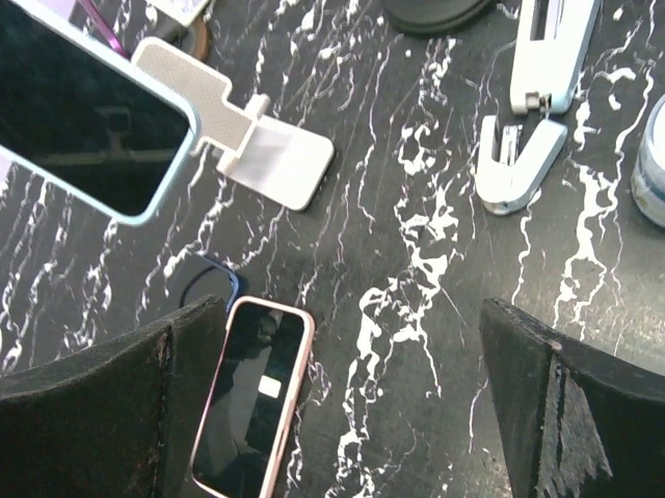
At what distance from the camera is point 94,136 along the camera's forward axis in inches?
9.48

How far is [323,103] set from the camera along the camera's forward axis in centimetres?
40.4

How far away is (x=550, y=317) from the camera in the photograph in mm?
273

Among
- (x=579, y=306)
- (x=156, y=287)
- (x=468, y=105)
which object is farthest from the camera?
(x=156, y=287)

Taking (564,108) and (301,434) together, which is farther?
(301,434)

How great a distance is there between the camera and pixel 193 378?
125 mm

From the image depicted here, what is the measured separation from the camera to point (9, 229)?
605 mm

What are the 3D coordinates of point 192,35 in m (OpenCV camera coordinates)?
(-0.150, -0.231, 0.503)

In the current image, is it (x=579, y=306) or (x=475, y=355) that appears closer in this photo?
(x=579, y=306)

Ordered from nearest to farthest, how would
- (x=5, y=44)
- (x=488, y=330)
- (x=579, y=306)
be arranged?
(x=488, y=330) → (x=5, y=44) → (x=579, y=306)

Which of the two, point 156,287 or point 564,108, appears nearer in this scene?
point 564,108

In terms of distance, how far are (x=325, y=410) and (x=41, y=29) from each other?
0.281m

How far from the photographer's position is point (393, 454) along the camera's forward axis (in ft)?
0.988

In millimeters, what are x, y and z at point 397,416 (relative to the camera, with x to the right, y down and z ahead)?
(45, 116, 306)

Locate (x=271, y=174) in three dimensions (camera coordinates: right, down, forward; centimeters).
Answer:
(-5.2, -6.5, 40.4)

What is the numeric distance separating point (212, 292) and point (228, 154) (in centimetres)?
12.6

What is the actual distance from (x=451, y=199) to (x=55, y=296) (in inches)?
17.73

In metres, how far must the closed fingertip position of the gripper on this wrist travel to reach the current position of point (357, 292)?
0.195

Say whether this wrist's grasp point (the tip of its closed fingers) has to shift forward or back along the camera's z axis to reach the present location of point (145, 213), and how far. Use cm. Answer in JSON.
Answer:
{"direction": "forward", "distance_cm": 10.4}

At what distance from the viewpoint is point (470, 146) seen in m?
0.327

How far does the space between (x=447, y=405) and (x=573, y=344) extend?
0.702ft

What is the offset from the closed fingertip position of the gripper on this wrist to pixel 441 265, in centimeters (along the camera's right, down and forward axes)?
(7.2, -0.8, 16.7)

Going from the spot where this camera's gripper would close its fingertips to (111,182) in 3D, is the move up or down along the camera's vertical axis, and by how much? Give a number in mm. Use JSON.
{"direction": "up", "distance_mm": 54}

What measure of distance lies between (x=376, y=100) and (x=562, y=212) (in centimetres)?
17.9

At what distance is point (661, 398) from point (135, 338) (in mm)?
102

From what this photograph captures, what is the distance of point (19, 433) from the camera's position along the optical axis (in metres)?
0.066

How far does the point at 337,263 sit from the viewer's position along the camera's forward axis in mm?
358
